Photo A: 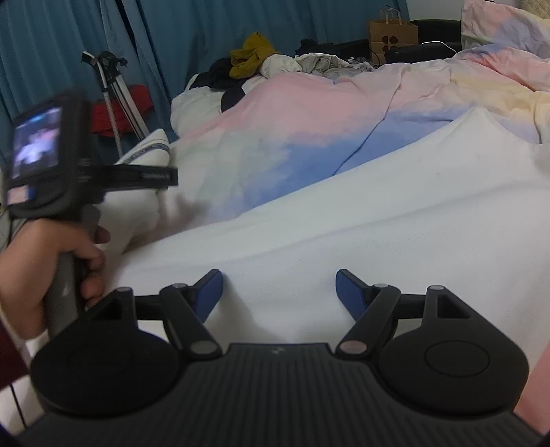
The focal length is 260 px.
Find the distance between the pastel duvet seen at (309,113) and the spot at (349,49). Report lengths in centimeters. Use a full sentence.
The estimated distance from the spot at (349,49) to the pastel duvet seen at (309,113) is 134 centimeters.
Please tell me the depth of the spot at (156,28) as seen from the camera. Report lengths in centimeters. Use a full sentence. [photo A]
The depth of the spot at (156,28) is 106 centimeters.
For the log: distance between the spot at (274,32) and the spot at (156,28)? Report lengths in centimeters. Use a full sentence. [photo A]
The spot at (274,32) and the spot at (156,28) are 72 centimeters apart.
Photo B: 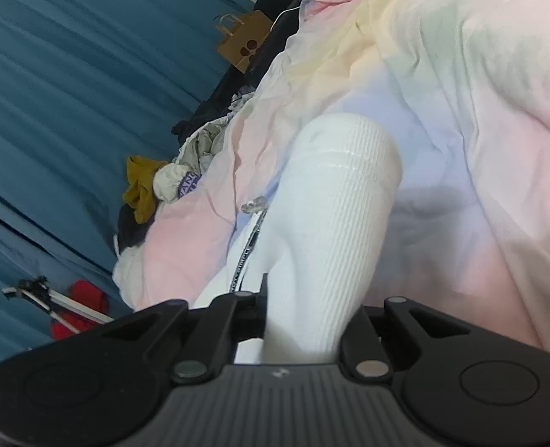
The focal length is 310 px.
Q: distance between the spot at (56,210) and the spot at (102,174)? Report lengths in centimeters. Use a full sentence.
distance from the spot at (56,210) to the spot at (102,174) is roughly 32 centimeters
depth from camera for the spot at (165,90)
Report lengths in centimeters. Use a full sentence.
Seen from the camera, the spot at (165,90) lies at a depth of 157 centimeters.
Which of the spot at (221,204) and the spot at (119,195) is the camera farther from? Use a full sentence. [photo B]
Ranking the spot at (221,204) and the spot at (119,195) by depth, the farther comes out as the spot at (119,195).
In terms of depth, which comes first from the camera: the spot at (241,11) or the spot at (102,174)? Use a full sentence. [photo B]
Between the spot at (241,11) and the spot at (102,174), the lens is nearest to the spot at (102,174).
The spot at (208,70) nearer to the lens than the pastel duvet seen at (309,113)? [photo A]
No.
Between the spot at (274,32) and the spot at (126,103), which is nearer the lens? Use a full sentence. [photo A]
Of the spot at (126,103) and the spot at (274,32), the one in front from the camera's view is the spot at (126,103).
